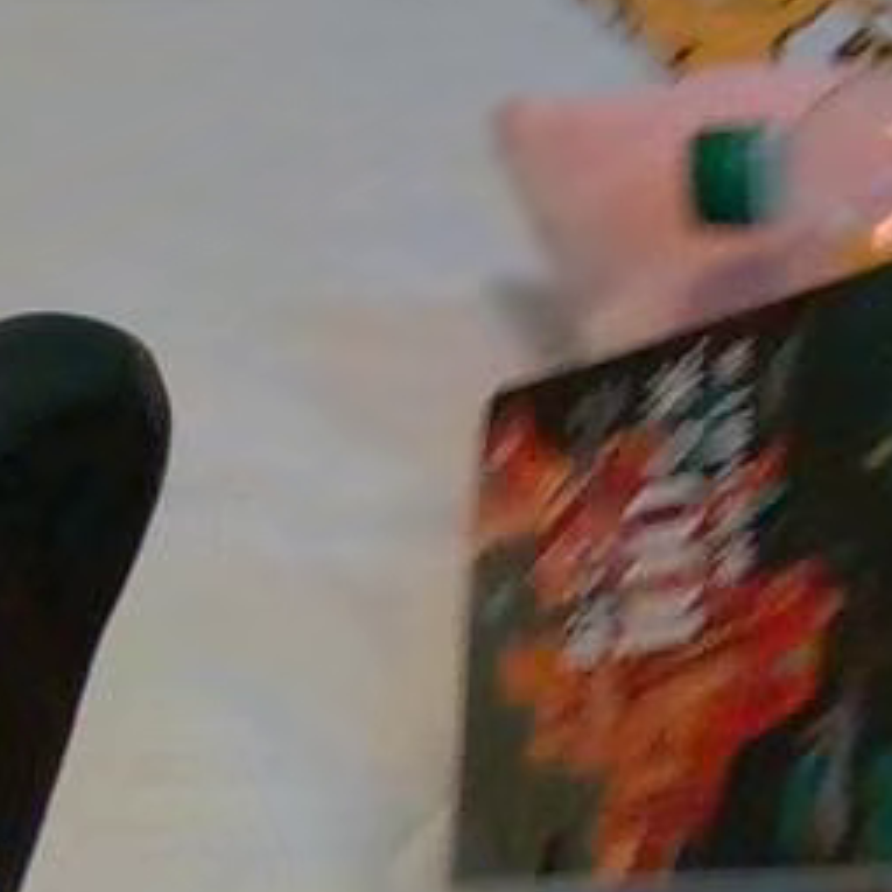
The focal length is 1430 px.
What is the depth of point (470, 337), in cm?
54.7
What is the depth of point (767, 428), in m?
0.35
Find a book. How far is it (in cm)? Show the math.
Pixel: (778, 655)
Opposite edges: (837, 281), (837, 890)
Span in the image = 890 - 281 = 609 px
Actual span ~ 13.9 cm
Depth = focal length * actual span / span in the image = 1430 * 13.9 / 609 = 32.6 cm
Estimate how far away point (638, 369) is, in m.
0.39
